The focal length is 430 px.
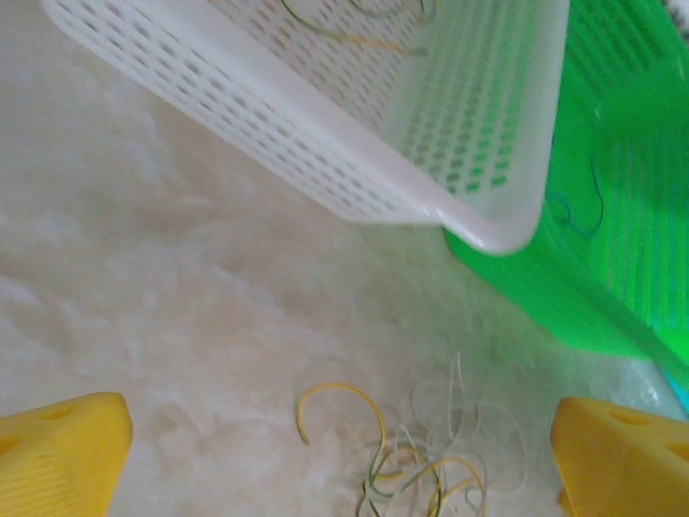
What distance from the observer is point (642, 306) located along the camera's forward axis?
37.0 centimetres

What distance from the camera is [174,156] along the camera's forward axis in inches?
8.50

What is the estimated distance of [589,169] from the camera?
1.513ft

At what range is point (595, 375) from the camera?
0.396 meters

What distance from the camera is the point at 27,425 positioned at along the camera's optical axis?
0.075 metres

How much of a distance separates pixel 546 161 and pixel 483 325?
0.485 feet

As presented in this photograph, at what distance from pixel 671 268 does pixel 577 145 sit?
162 mm

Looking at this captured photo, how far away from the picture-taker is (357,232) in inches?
10.72

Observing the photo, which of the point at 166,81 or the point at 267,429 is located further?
the point at 267,429

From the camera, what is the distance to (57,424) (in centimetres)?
7.6

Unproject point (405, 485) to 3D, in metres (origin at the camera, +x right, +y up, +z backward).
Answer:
(0.041, -0.134, -0.252)

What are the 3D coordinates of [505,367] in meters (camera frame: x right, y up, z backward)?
(0.130, -0.082, -0.326)

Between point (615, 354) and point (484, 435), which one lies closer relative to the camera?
point (484, 435)

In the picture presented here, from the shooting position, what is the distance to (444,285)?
1.006ft

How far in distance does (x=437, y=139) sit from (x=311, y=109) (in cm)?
14.6

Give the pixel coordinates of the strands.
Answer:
(432, 470)

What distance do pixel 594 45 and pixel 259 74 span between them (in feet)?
1.557

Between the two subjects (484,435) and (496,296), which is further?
(496,296)
